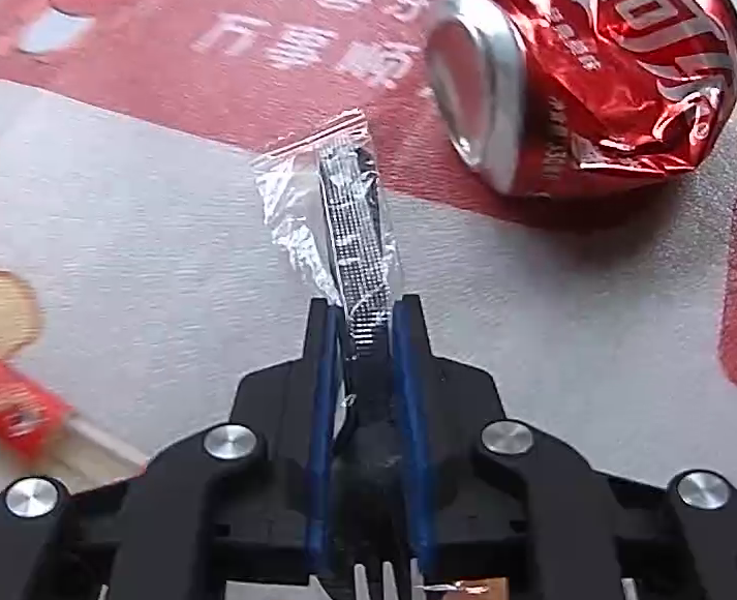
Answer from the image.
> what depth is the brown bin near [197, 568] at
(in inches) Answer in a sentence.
I can't find the brown bin in this picture.
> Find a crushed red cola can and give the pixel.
[588, 75]
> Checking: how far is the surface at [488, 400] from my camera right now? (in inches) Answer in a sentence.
It's 3.9 in away.
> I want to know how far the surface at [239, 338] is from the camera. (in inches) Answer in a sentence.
It's roughly 7.3 in from the lens.
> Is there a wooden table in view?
no
